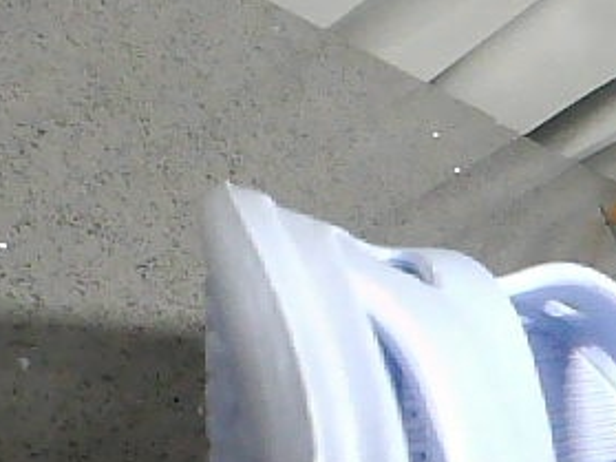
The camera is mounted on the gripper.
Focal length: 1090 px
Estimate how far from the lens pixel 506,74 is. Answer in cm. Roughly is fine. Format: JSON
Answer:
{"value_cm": 79}
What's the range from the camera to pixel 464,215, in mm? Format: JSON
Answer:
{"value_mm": 689}
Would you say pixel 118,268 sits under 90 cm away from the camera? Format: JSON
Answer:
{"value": true}
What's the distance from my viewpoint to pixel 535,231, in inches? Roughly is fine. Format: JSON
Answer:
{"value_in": 31}
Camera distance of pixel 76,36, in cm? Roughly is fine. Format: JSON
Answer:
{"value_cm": 43}
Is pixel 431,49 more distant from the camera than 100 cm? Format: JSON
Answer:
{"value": false}
